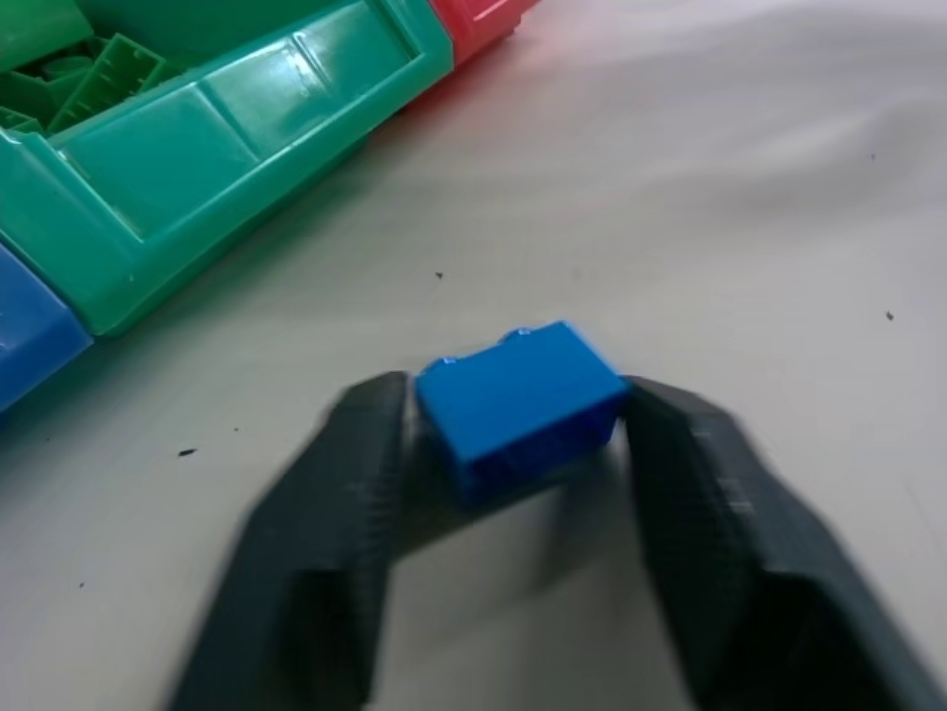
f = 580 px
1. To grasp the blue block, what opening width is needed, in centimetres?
~3.2cm
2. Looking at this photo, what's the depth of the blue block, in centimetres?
~10.1cm
